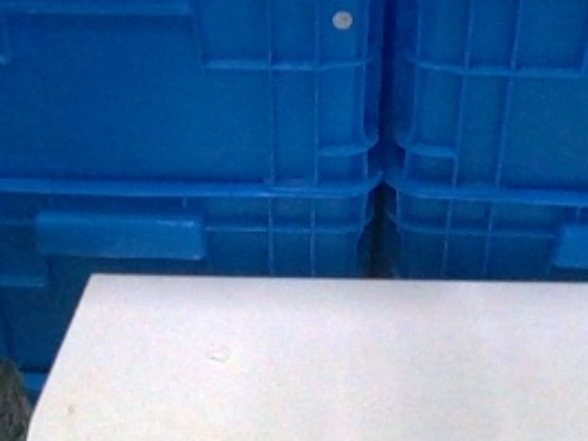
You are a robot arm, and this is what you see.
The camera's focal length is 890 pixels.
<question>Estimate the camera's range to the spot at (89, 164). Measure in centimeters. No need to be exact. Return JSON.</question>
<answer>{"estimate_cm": 53}</answer>
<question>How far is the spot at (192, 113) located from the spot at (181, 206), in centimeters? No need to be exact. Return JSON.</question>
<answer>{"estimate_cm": 6}</answer>
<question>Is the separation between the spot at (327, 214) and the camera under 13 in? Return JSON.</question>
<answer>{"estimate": false}</answer>
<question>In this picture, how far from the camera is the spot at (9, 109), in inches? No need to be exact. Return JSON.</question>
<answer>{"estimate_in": 20}</answer>
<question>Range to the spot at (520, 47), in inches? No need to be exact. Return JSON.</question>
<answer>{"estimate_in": 19}</answer>
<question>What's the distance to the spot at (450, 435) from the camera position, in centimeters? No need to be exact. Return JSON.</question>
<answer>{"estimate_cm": 44}</answer>
